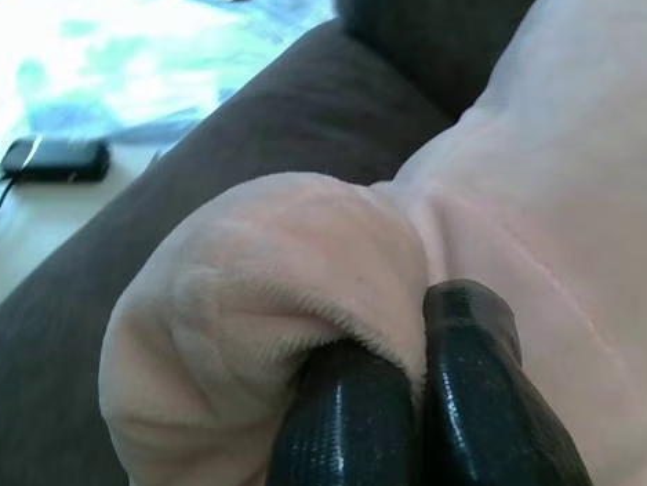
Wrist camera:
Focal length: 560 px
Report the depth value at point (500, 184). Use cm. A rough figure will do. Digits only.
13
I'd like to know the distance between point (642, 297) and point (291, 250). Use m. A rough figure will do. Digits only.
0.08
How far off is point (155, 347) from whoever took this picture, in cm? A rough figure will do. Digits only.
9
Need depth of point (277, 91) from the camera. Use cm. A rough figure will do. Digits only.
51
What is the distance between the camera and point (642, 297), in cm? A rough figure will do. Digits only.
11
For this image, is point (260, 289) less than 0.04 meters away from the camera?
No
